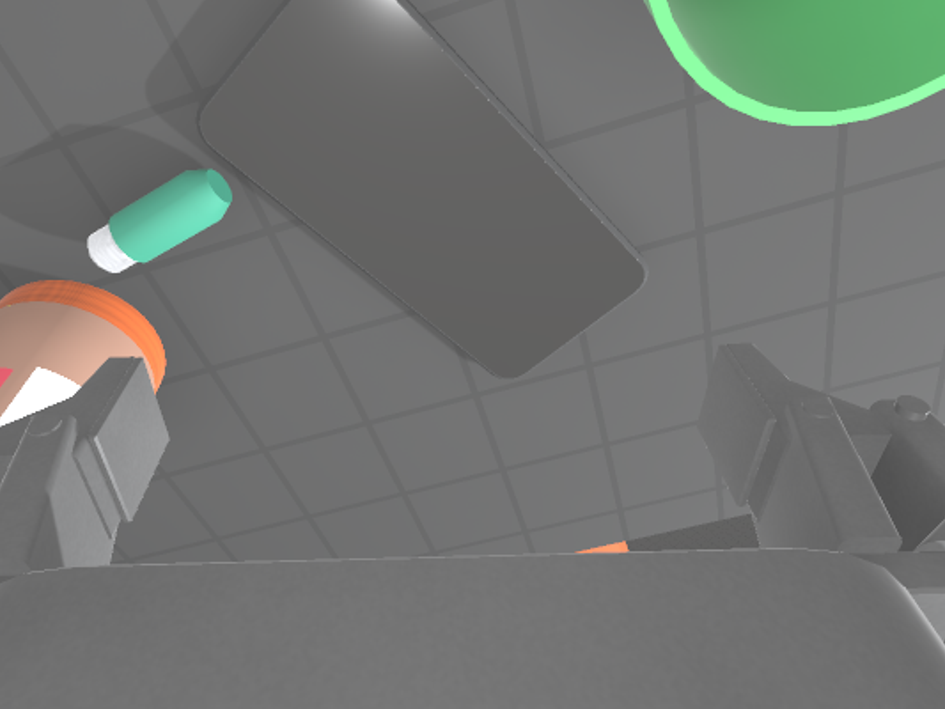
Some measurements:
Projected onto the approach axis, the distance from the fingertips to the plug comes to 0.101 m.
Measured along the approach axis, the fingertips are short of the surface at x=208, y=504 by 0.124 m.
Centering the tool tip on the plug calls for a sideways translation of 0.088 m to the left.
